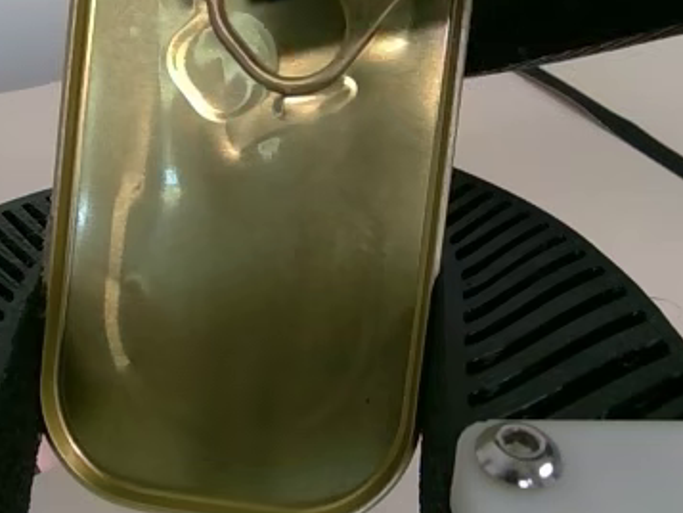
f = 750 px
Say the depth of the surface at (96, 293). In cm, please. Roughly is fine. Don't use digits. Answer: Ten centimetres.
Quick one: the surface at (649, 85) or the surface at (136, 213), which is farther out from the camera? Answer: The surface at (649, 85).
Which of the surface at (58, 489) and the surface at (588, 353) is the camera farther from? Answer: The surface at (58, 489).
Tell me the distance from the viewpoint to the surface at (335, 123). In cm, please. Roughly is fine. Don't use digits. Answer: Ten centimetres.
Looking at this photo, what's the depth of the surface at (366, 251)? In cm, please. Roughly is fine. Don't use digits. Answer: Ten centimetres.
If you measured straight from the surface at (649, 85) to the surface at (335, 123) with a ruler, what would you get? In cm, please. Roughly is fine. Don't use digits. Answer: Fifty-six centimetres.
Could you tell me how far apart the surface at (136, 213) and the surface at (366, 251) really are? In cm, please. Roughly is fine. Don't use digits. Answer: Three centimetres.
